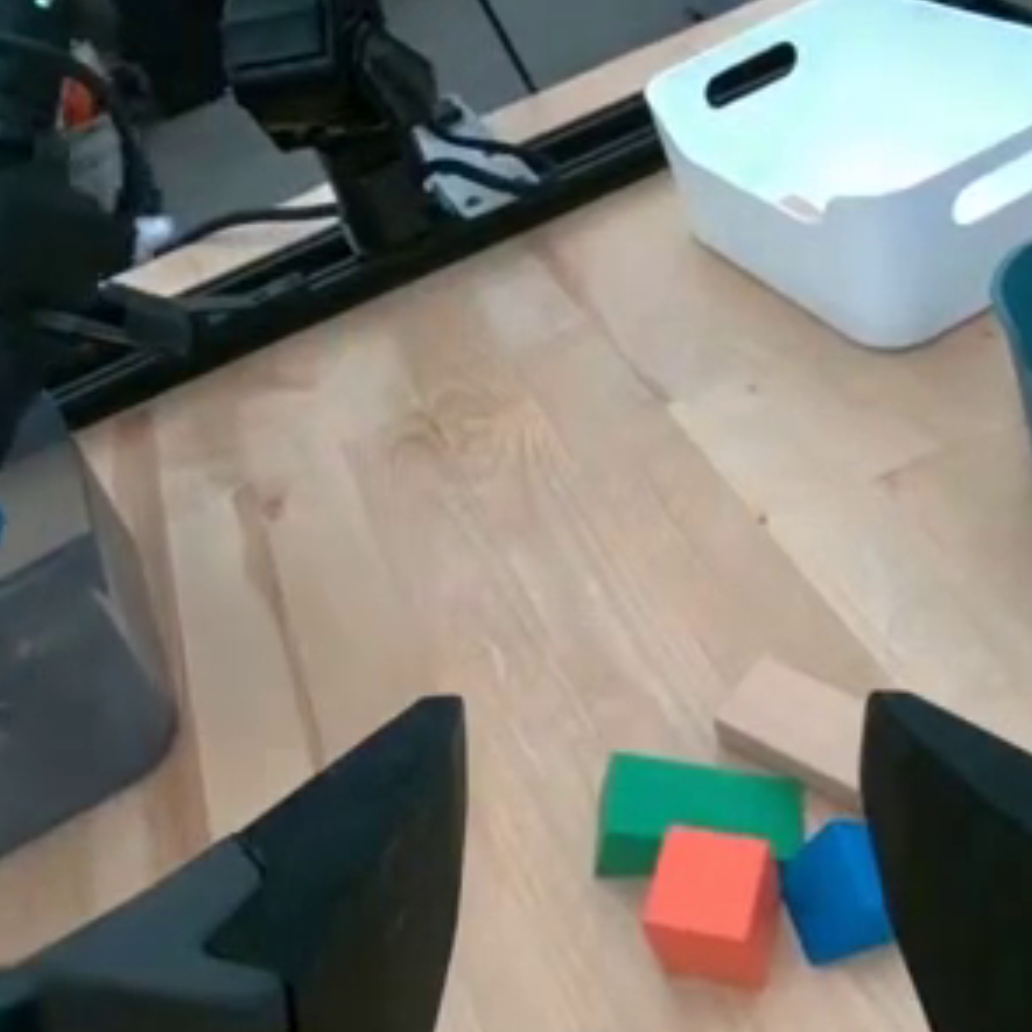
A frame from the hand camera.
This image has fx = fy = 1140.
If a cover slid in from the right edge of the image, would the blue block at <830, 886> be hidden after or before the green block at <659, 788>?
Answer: Before.
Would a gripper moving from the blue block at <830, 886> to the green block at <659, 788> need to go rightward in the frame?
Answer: No.
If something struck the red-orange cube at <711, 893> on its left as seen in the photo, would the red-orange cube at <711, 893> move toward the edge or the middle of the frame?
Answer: The edge.
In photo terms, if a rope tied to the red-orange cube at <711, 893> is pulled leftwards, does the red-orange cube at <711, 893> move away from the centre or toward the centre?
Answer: Toward the centre.
